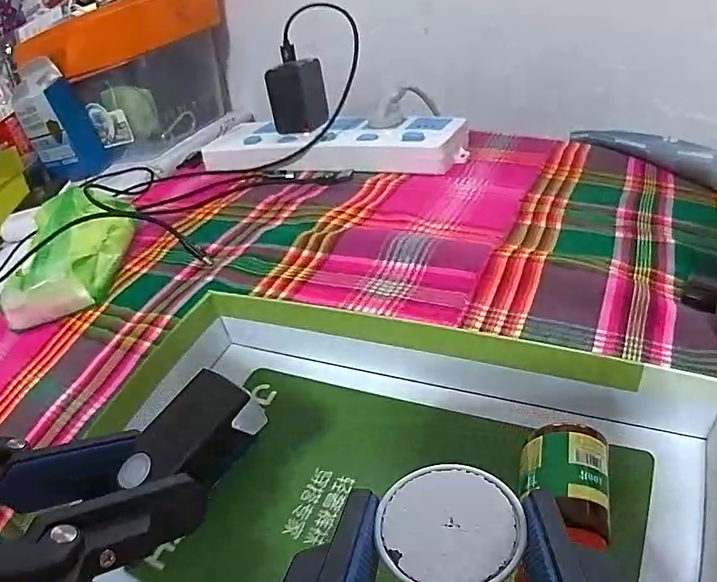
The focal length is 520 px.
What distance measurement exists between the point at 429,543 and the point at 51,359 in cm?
30.4

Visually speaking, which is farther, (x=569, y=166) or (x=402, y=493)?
(x=569, y=166)

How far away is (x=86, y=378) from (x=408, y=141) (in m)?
0.29

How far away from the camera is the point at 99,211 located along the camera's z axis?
0.38 meters

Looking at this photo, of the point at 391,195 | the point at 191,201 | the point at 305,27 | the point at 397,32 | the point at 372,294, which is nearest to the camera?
the point at 372,294

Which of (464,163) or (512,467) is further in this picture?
(464,163)

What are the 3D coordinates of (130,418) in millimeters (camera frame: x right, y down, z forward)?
(-103, 52, 212)

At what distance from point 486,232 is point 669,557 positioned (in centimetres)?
22.6

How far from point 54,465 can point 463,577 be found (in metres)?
0.12

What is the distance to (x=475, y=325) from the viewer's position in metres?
0.25

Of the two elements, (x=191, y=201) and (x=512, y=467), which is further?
(x=191, y=201)

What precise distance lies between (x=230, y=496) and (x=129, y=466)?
6.1 cm

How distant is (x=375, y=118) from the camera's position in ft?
1.44

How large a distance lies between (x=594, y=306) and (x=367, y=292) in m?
0.12

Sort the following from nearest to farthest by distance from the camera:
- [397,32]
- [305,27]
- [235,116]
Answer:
[397,32], [305,27], [235,116]

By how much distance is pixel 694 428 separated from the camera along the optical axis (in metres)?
0.17

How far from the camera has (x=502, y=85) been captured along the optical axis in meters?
0.55

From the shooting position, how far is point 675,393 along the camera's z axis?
0.16 metres

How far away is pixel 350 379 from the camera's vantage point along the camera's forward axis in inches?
9.18

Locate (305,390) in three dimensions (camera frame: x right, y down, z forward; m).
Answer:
(-0.025, 0.044, 0.234)

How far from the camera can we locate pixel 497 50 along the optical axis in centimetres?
53.1

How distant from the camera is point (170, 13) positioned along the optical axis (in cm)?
54.5

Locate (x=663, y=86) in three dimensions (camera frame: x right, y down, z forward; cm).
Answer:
(31.1, -23.5, 46.2)
